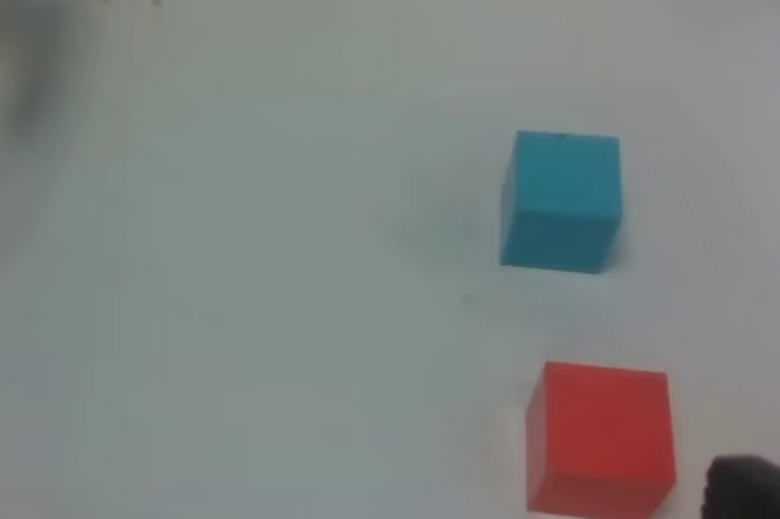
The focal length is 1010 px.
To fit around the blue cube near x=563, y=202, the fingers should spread 44 mm.
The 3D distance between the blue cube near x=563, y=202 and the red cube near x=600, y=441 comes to 101 mm.
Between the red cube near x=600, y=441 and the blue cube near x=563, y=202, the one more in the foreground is the red cube.
